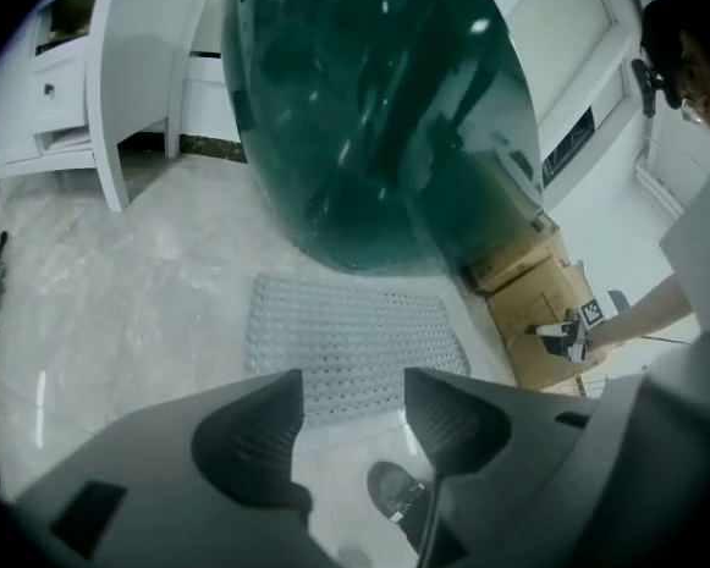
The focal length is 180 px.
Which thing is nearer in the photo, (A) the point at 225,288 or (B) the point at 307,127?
(B) the point at 307,127

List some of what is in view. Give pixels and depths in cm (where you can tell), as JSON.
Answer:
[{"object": "dark green bathtub", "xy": [383, 109]}, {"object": "bath mat", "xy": [352, 341], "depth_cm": 44.4}, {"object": "white cabinet", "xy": [78, 84]}]

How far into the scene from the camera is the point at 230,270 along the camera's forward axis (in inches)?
15.86

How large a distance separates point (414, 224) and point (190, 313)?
1.687ft

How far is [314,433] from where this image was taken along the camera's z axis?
305 mm

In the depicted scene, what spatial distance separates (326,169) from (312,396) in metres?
0.415

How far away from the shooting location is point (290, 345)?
373 mm

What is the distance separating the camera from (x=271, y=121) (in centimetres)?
20.2

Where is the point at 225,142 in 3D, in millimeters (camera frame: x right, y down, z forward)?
(-555, -605, 575)

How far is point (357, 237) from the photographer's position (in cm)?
40.3

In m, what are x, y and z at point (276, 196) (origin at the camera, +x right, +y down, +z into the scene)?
(-0.157, -0.176, 0.334)

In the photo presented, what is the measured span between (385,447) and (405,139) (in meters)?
0.585

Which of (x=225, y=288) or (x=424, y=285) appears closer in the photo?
(x=225, y=288)

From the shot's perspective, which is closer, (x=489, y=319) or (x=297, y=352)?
(x=297, y=352)

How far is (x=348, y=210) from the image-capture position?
32.8 centimetres

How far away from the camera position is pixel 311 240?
0.441 m

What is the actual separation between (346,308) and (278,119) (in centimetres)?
42.7

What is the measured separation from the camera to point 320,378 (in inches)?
14.32
